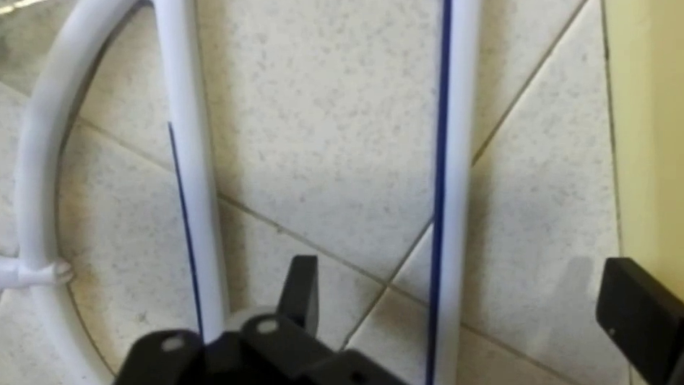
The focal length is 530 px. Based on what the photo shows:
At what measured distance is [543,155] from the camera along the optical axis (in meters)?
0.162

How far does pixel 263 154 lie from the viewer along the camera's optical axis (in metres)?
0.163

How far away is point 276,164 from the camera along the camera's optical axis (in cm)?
16.4

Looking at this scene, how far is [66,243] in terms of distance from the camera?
174 mm

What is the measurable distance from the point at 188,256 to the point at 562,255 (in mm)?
123

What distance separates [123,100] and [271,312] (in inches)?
3.24

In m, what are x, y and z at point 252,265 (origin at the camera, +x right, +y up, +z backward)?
(-0.030, -0.024, -0.175)

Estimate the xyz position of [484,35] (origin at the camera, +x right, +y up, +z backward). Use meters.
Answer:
(0.040, 0.044, -0.151)

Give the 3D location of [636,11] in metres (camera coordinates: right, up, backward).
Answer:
(0.081, 0.050, -0.146)

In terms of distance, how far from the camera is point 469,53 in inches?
5.97

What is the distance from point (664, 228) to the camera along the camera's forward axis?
0.166m

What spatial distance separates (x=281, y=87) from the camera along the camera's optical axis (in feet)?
0.513

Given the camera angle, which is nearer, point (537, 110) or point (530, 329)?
point (537, 110)

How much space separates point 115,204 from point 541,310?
145 millimetres

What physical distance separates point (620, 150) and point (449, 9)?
0.068 metres

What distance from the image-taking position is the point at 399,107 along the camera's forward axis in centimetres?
15.8

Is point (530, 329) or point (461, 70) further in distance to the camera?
point (530, 329)

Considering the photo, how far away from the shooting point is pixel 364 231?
6.70 inches

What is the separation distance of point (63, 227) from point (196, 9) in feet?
0.268

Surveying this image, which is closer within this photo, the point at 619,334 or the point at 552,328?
the point at 619,334
